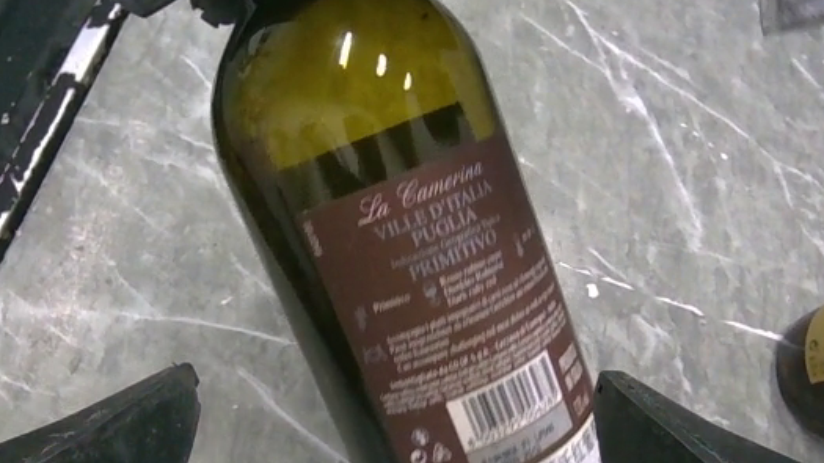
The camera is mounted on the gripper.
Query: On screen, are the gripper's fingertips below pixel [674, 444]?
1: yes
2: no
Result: 2
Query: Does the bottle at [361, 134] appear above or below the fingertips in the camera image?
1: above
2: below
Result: 1
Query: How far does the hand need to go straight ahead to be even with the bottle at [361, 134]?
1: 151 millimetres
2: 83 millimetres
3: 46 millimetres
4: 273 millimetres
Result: 3
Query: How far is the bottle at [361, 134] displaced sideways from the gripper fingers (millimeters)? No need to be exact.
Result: Left: 7 millimetres.
